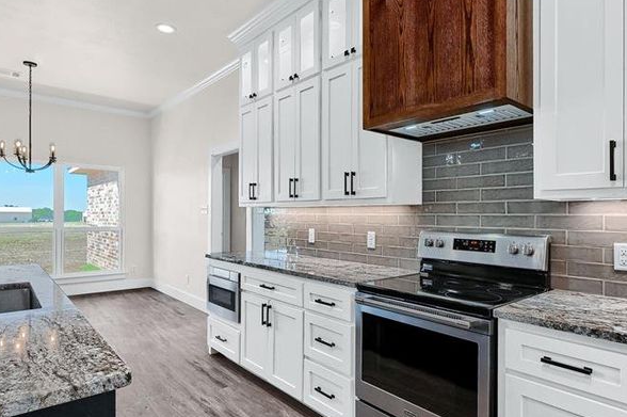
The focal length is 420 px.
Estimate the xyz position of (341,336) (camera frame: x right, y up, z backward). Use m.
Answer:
(0.17, -0.74, -2.42)

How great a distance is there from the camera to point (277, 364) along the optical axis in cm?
295

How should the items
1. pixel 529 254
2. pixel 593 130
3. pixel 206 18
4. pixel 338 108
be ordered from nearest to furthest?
pixel 593 130, pixel 529 254, pixel 338 108, pixel 206 18

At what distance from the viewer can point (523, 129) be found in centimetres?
219

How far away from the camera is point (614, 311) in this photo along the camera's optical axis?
1586 mm

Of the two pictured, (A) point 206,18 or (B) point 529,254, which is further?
(A) point 206,18

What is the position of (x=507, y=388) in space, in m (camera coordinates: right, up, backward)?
(0.78, -0.72, -1.64)

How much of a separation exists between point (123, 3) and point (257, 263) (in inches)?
97.3

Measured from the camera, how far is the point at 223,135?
17.2 feet

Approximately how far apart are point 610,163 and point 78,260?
7264 millimetres

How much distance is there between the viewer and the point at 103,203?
714 centimetres

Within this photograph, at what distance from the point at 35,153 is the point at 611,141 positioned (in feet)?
23.6

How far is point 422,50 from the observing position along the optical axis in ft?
7.01

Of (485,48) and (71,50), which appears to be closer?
(485,48)

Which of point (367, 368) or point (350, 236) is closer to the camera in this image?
point (367, 368)

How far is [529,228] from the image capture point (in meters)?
2.15

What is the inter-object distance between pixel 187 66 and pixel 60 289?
3785mm

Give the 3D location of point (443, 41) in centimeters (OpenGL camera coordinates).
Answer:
(63, 81, -204)

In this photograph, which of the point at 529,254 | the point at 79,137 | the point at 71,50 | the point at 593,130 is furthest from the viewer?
the point at 79,137

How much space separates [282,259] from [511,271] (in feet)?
5.80

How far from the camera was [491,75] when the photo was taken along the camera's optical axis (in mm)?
1826

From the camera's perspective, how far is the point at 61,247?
6729 millimetres

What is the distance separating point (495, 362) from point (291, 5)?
295 cm
